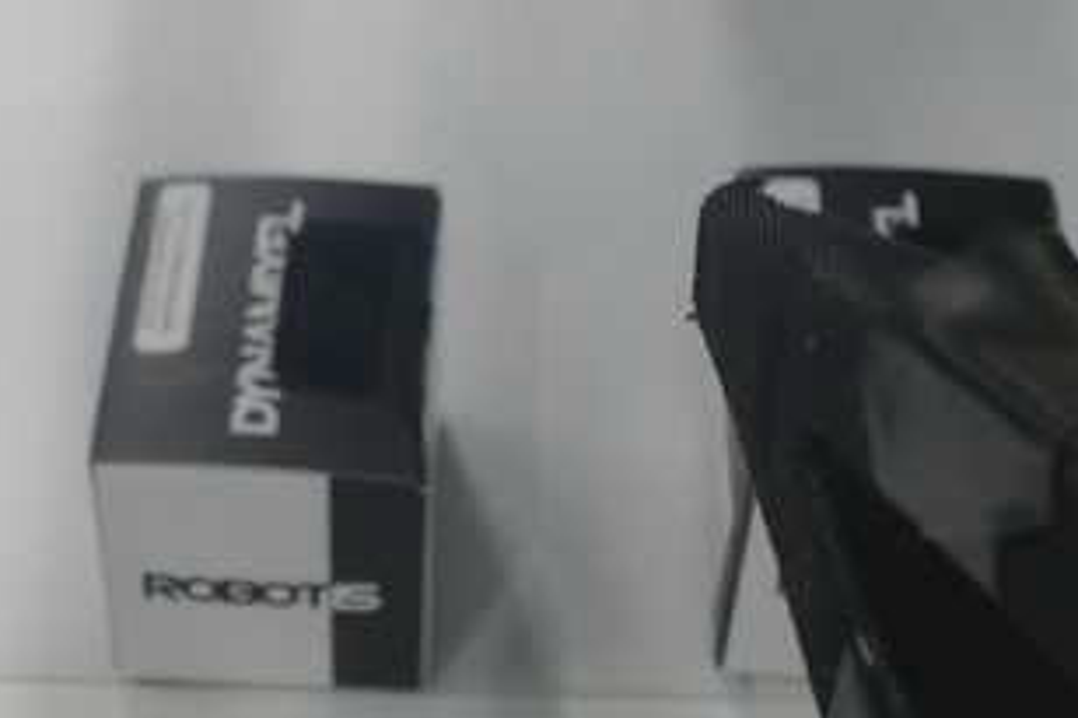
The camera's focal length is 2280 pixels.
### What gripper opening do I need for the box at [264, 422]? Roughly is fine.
About 5 cm, judging by the image.

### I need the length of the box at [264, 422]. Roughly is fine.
I'd guess 8 cm.

